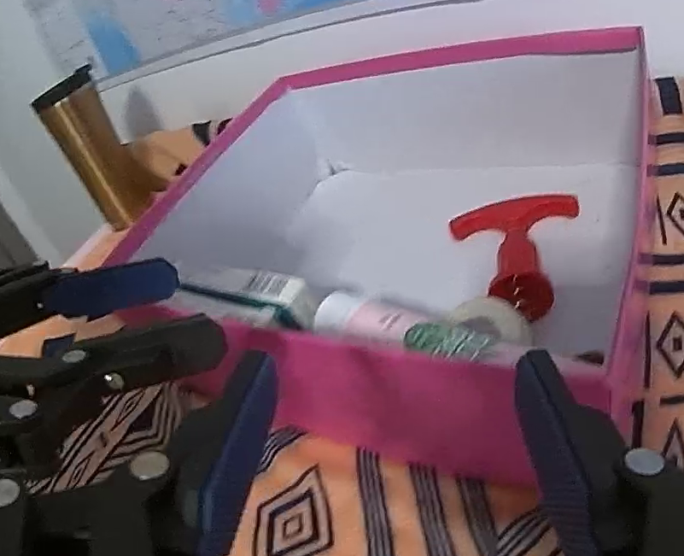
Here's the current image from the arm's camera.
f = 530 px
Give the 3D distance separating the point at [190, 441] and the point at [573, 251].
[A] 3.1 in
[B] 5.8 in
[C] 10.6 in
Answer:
[C]
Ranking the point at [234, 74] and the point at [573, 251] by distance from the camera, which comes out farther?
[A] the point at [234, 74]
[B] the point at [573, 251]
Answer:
[A]
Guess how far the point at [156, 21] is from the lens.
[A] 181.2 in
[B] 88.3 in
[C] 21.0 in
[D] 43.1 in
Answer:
[C]
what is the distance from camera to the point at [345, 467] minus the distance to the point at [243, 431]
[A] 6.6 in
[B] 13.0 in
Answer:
[A]
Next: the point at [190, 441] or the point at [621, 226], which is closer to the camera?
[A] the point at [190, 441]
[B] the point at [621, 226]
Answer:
[A]
